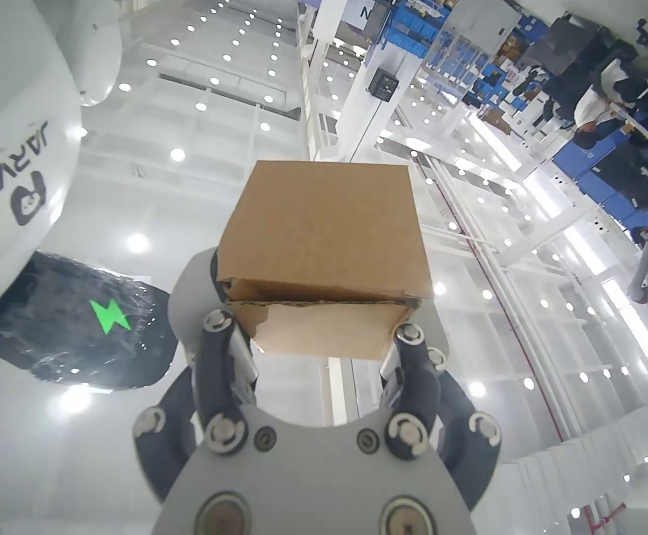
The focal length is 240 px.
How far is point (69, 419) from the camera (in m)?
2.323
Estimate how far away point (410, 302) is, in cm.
8.4
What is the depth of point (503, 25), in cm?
382.6
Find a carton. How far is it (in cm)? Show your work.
Location: (324, 253)
Edges: (218, 256), (428, 264)
Span in the image = √((428 - 218)² + (264 - 256)²) = 210 px
Real span ≈ 7.7 cm
Depth = focal length · real span / span in the image = 240 · 7.7 / 210 = 8.8 cm
